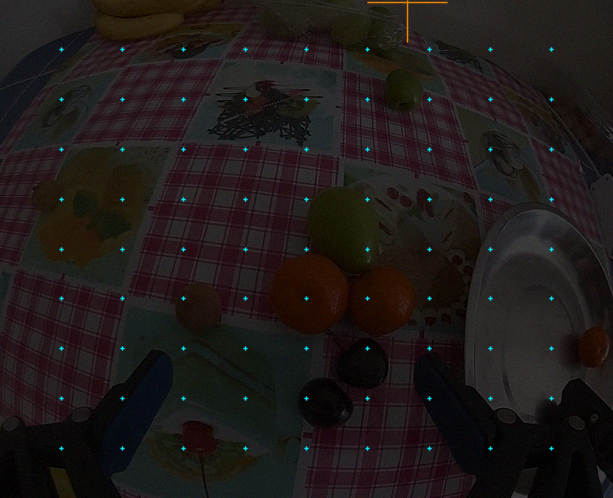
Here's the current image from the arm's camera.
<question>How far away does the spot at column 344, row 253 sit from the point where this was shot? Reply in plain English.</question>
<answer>That's 0.150 m.</answer>
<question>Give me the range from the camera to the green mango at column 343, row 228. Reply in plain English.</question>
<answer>Estimated at 0.150 m.</answer>
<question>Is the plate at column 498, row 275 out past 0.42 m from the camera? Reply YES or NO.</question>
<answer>NO.</answer>
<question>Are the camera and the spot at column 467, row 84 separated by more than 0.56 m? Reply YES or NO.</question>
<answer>NO.</answer>
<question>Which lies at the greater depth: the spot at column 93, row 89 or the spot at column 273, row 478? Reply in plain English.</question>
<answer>Probably the spot at column 93, row 89.</answer>
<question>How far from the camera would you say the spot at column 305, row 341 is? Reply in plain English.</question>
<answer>That's 0.157 m.</answer>
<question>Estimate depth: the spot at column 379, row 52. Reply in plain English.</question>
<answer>Somewhere near 0.288 m.</answer>
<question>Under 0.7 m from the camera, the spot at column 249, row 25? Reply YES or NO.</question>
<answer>YES.</answer>
